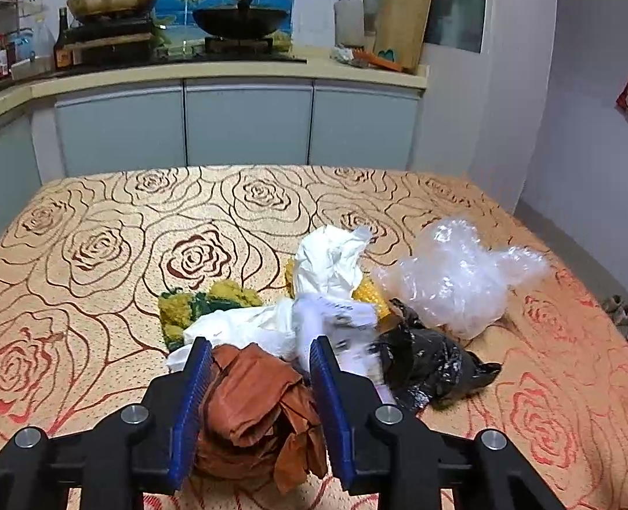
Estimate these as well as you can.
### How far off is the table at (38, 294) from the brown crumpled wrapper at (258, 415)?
Straight-line distance, the brown crumpled wrapper at (258, 415) to the table at (38, 294): 24.0 cm.

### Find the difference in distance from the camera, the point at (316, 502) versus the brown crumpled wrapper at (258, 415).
Along the optical axis, the point at (316, 502) is offset behind the brown crumpled wrapper at (258, 415) by 4.7 cm.

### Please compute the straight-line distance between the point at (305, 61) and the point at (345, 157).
The distance of the point at (305, 61) from the point at (345, 157) is about 32.3 cm.

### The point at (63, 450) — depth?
Looking through the camera, the point at (63, 450) is about 5.6 cm away.

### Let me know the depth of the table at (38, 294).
Along the camera's viewing axis, the table at (38, 294) is 22.3 cm out.

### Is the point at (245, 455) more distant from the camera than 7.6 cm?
Yes

